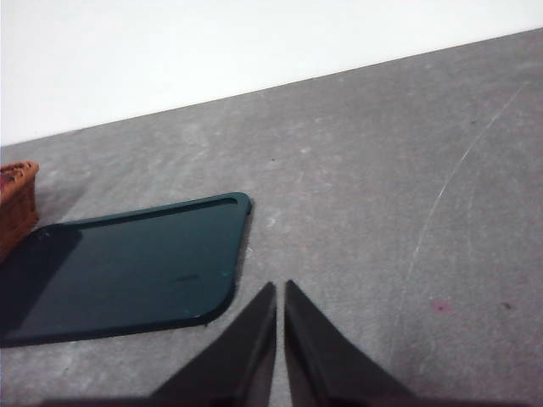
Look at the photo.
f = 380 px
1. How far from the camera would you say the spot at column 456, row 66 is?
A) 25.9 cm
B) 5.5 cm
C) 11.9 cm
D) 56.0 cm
D
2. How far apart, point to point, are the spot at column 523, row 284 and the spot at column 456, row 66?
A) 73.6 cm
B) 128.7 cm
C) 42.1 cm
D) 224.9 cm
C
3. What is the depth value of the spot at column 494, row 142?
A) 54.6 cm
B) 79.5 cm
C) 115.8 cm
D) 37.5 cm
D
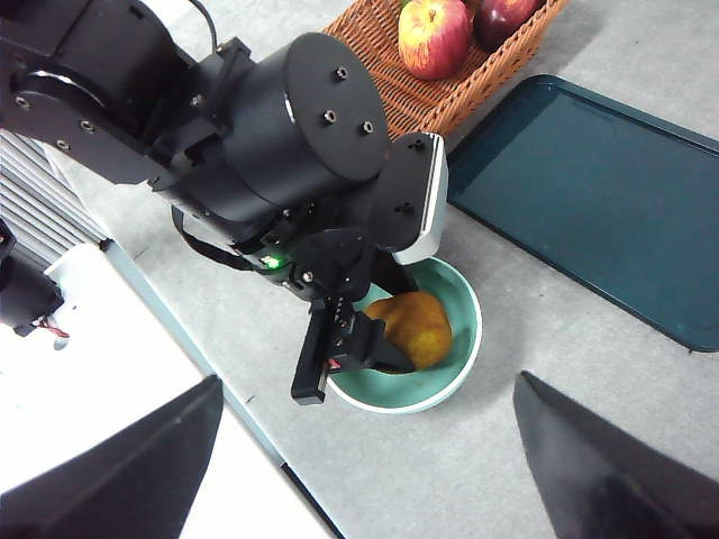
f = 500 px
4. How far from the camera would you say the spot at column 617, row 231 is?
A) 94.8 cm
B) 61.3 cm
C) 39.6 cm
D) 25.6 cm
C
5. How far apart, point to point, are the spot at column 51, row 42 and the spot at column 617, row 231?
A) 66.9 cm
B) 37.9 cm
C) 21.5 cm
B
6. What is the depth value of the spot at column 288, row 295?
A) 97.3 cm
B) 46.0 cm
B
